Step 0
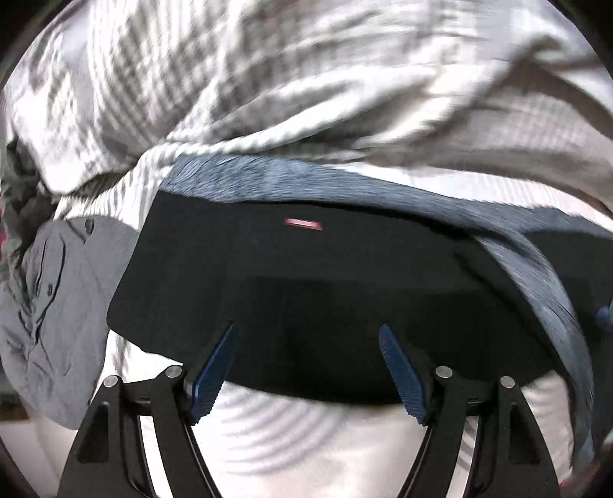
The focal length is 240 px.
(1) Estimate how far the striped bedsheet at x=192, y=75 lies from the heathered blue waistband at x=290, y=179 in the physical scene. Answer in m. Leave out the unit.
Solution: 0.135
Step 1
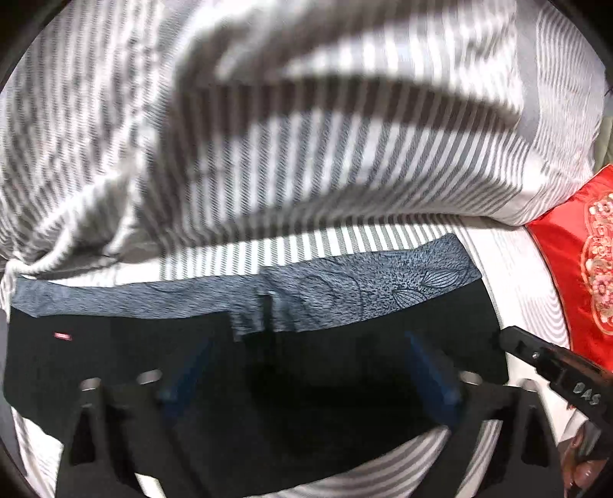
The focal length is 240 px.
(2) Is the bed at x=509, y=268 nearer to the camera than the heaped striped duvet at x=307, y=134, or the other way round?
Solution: heaped striped duvet
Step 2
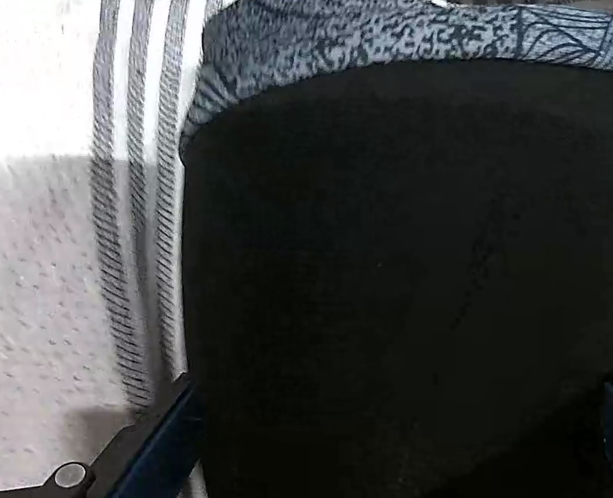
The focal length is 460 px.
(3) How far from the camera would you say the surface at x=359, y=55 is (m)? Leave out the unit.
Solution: 0.107
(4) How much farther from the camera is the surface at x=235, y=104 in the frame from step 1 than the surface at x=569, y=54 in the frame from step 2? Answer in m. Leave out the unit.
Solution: 0.023
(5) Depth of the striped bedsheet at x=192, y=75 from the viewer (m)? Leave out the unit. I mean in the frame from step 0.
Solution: 0.140
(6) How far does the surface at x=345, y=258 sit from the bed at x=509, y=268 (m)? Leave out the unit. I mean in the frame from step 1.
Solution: 0.283
